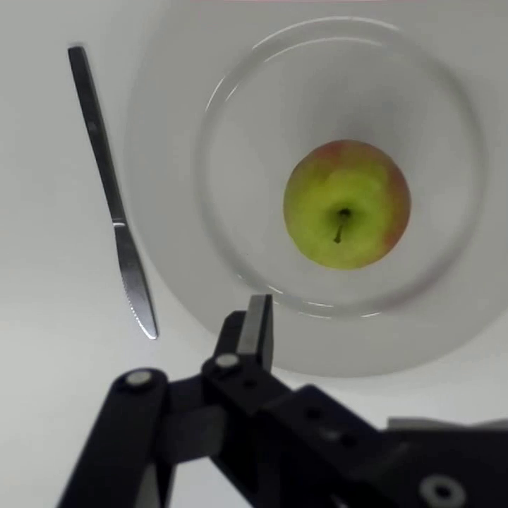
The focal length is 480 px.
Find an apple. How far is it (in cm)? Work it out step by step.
Pixel: (346, 198)
Edges: (346, 140), (346, 269)
Apparent size = 269 − 140 = 129 px
True size ≈ 6.5 cm
Distance = focal length × true size / apparent size = 480 × 6.5 / 129 = 24.2 cm
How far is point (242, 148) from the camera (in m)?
0.296
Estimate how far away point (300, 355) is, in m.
0.325
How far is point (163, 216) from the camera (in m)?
0.307
